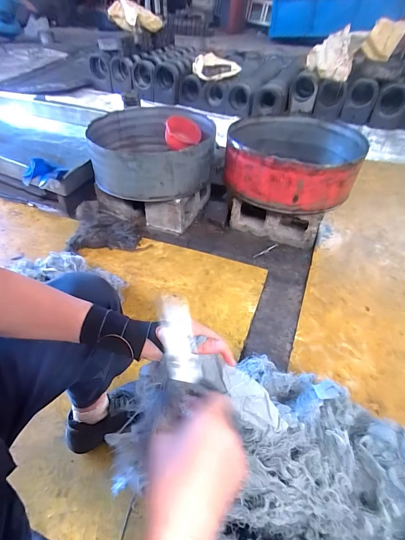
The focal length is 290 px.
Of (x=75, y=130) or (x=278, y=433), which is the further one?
(x=75, y=130)

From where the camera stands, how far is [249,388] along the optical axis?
1.503ft

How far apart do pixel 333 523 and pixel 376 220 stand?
128.4 centimetres

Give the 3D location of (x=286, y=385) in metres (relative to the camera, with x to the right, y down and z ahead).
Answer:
(0.201, 0.280, 0.698)

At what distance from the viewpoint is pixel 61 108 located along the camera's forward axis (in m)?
1.959

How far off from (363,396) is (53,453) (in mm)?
857

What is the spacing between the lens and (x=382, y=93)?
227.7 cm

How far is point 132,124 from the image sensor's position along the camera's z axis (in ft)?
4.971

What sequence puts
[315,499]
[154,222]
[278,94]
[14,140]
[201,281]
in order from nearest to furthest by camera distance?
[315,499], [201,281], [154,222], [14,140], [278,94]

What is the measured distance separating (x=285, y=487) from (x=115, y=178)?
1161mm

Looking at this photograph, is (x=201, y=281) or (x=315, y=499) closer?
(x=315, y=499)

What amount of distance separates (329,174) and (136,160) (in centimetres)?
69.5

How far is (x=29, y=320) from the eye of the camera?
33.8 centimetres

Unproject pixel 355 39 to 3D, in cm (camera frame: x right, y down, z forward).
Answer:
(107.2, -161.1, 225.0)

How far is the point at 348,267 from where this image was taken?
47.99 inches

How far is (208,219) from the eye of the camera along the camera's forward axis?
1405 mm

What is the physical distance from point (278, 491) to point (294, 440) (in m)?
0.091

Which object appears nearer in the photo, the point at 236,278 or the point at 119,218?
the point at 236,278

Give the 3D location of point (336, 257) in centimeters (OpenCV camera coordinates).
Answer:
(55.7, -4.8, 125.3)

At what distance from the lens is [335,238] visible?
134.4cm

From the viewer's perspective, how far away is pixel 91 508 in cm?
62.0

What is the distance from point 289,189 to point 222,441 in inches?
39.61

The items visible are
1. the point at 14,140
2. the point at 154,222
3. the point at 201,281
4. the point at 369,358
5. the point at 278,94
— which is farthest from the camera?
the point at 278,94
